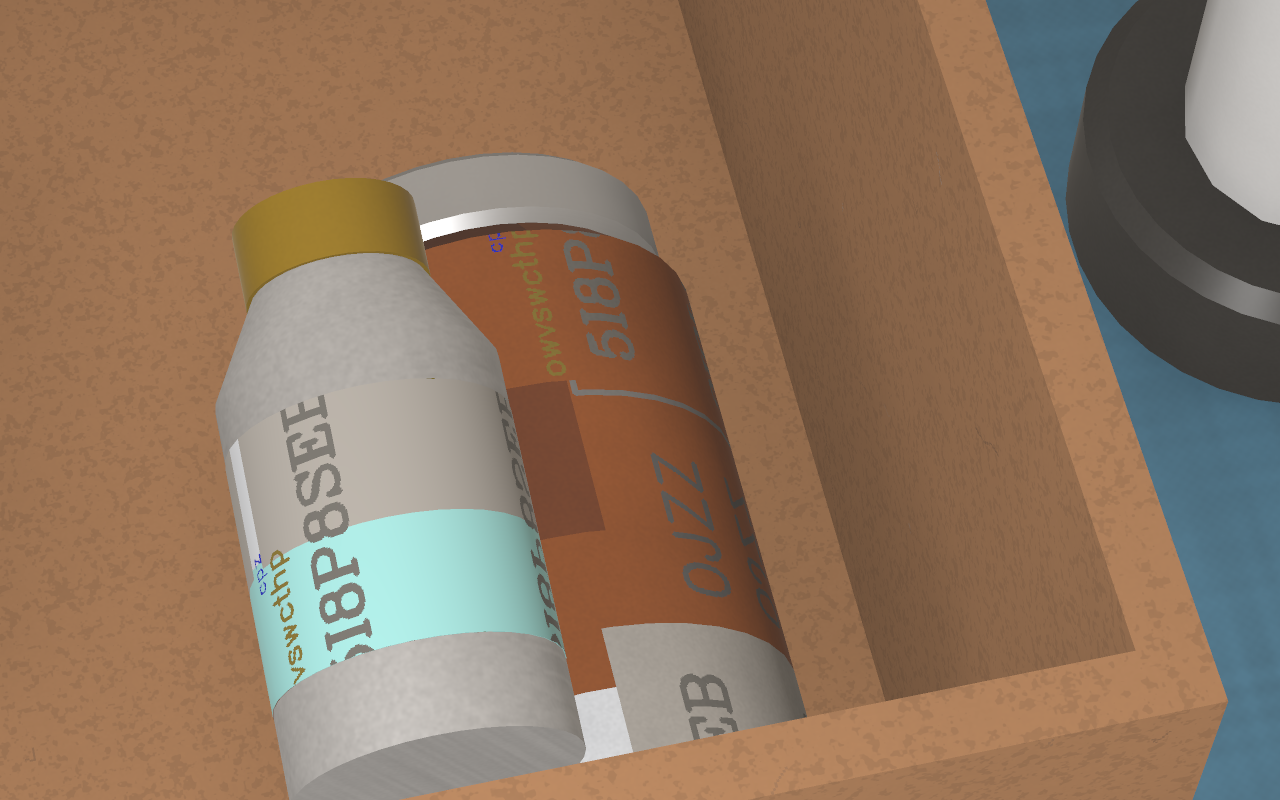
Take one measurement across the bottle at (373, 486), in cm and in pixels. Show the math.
True size ~ 4.5 cm
Opposite edges: (234, 515), (521, 457)
Apparent size = sqrt((521 - 234)**2 + (515 - 457)**2) = 293 px
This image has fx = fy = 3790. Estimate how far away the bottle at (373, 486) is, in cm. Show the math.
Distance = focal length * true size / apparent size = 3790 * 4.5 / 293 = 58.2 cm
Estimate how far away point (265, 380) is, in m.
0.582
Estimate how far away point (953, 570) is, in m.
0.610
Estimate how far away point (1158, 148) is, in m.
0.712
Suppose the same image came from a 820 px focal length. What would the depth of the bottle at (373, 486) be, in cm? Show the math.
Distance = focal length * true size / apparent size = 820 * 4.5 / 293 = 12.6 cm
